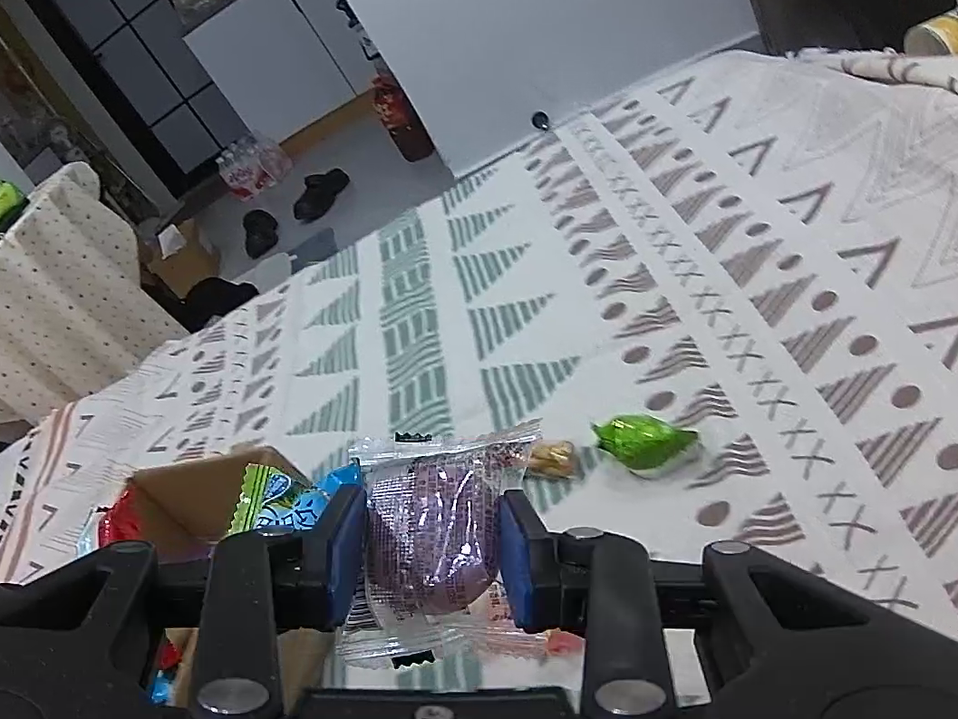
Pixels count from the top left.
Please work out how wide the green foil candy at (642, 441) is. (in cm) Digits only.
3.1

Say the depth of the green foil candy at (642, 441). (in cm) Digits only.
33.6

